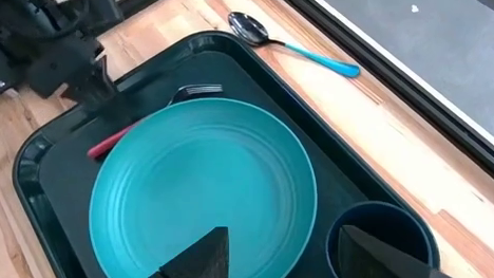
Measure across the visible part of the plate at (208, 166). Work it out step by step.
Real span ≈ 25.5 cm
Edge pixels: (97, 179), (313, 223)
Span in pixels = sqrt((313 - 97)^2 + (223 - 179)^2) = 220 px
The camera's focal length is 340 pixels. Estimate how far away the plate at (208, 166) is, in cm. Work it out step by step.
Distance = focal length * real span / span in pixels = 340 * 25.5 / 220 = 39.4 cm
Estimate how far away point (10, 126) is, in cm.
48.3
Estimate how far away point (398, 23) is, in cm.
167.1
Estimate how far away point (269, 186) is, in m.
0.40
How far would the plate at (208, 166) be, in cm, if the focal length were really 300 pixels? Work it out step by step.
Distance = focal length * real span / span in pixels = 300 * 25.5 / 220 = 34.8 cm
